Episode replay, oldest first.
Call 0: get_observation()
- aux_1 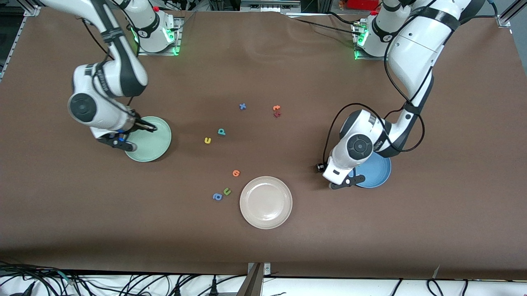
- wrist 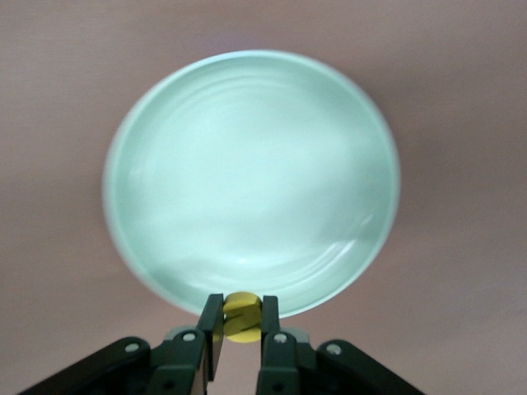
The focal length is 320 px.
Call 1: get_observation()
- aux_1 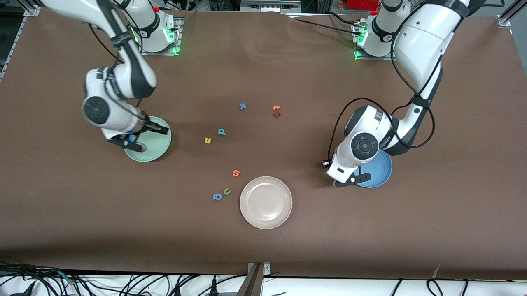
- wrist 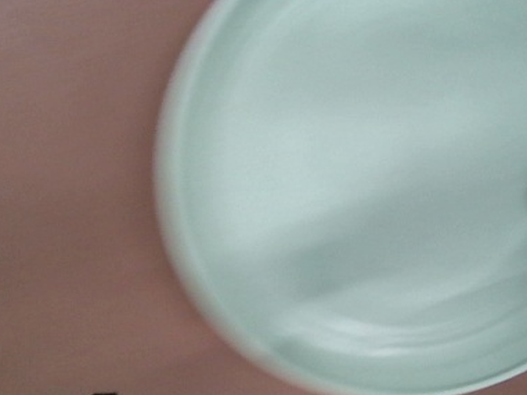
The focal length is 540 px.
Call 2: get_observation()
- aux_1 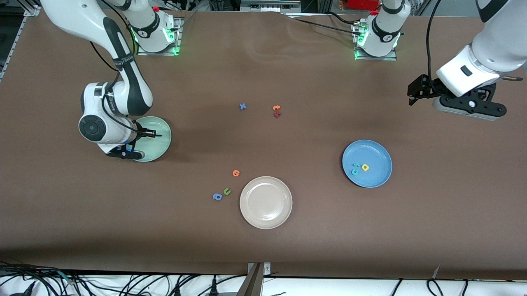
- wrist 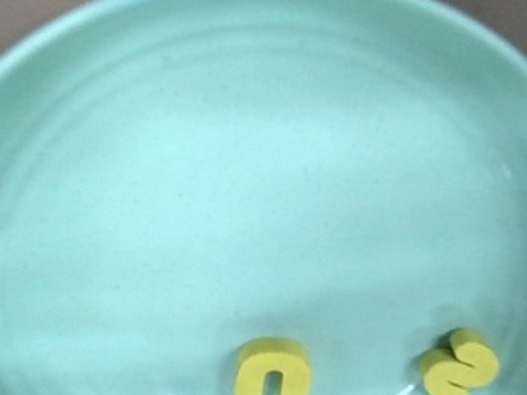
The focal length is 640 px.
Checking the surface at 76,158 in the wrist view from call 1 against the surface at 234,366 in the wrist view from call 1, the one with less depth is the surface at 76,158 in the wrist view from call 1.
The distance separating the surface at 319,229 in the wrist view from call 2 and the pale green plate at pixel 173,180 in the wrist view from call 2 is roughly 4 cm.
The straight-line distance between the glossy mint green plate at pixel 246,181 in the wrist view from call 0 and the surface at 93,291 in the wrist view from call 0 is 16 cm.
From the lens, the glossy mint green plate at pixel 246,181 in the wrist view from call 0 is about 23 cm away.
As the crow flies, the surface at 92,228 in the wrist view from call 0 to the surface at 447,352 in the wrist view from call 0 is 36 cm.
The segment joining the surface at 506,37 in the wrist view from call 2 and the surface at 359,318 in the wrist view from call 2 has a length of 9 cm.
